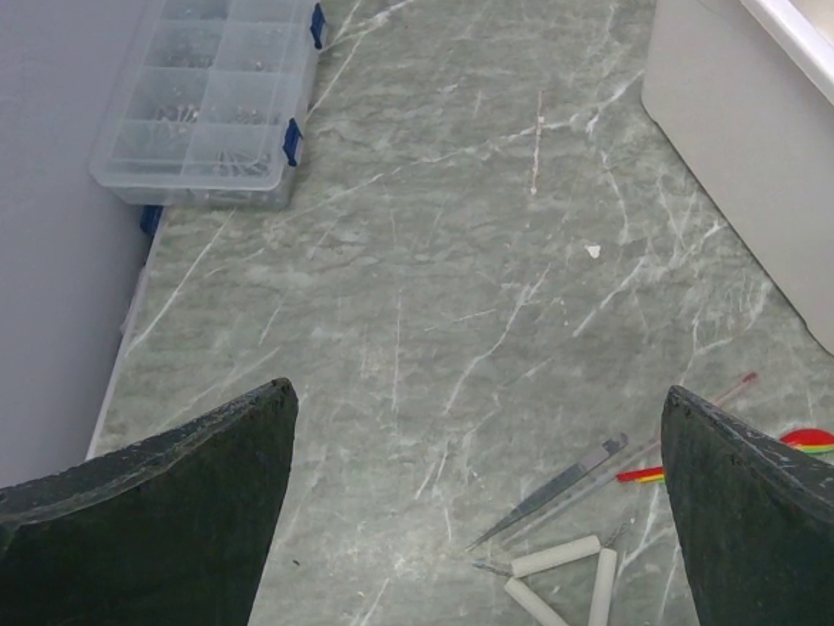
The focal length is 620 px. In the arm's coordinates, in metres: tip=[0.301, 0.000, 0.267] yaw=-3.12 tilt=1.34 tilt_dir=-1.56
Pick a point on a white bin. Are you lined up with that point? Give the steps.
White bin: at (784, 52)
Going straight down, the gripper lands at: (490, 531)
Gap right in the image: about 0.155 m
Gap up in the image: about 0.221 m
Image right, in the arm's axes = (cos(yaw), sin(yaw)) = (cos(-3.12), sin(-3.12)) = (-1.000, -0.022)
Image up, in the arm's axes = (-sin(yaw), cos(yaw)) = (0.022, -1.000)
Move = gap right * image right + gap up * image up = 0.155 * (-1.000, -0.022) + 0.221 * (0.022, -1.000) = (-0.150, -0.224) m
Target = tip + move = (0.301, 0.000) + (-0.150, -0.224) = (0.151, -0.224) m
Length of the move = sqrt((-0.150)^2 + (-0.224)^2) = 0.270 m
Lined up (within 0.02 m)? 0.270 >= 0.02, so no
